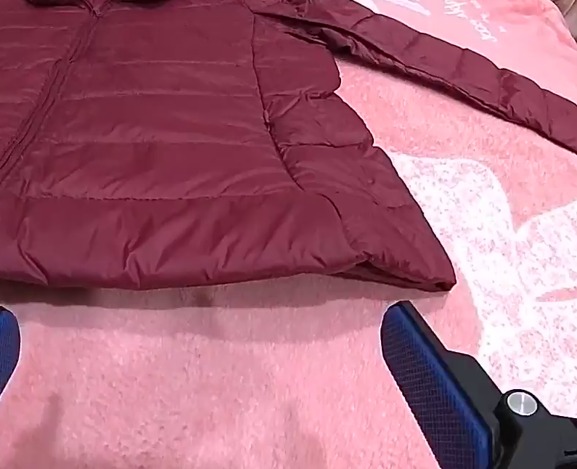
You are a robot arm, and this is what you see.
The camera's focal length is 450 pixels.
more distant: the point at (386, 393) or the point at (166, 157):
The point at (166, 157)
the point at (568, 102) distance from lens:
46.2cm
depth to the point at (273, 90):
35.2cm
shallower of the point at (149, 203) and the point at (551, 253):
The point at (149, 203)
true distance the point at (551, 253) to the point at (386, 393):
18.1cm
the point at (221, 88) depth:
34.6cm
